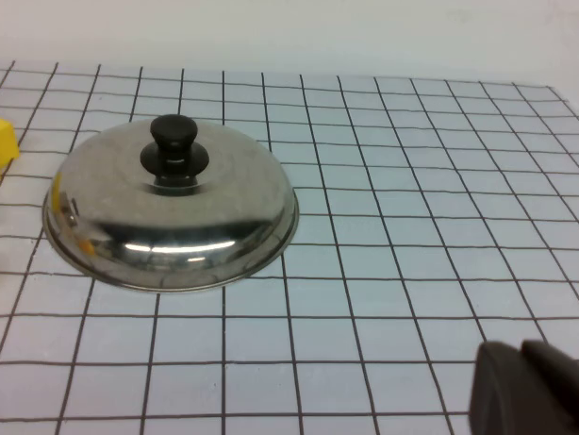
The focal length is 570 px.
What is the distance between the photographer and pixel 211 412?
14.68 inches

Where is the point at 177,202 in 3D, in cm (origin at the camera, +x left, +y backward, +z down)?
(9.1, -46.8, -1.2)

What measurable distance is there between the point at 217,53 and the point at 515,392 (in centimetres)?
68.5

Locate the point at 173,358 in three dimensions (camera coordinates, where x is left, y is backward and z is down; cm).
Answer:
(8.1, -40.1, 9.9)

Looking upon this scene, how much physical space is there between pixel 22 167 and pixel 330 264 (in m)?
0.30

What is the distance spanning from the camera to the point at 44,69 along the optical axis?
2.215 feet

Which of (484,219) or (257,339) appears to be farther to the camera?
(484,219)

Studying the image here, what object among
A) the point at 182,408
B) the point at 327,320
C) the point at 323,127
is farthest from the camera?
the point at 323,127

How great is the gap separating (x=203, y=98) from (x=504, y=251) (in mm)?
373

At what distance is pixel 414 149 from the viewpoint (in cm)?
65.3

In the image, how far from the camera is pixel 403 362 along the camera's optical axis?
0.42 metres

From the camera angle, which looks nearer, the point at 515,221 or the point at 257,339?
the point at 257,339

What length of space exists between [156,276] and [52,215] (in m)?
0.11

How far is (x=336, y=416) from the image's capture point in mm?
383

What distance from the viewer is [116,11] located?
2.218 ft

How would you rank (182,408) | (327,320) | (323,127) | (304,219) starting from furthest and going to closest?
(323,127), (304,219), (327,320), (182,408)

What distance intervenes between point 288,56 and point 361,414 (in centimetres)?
49.2

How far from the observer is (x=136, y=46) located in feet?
2.31

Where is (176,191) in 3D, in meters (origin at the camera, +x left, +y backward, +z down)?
(0.094, -0.476, -0.022)

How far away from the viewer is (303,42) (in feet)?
2.40

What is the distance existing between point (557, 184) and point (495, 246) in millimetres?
154

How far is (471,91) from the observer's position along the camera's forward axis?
2.569ft
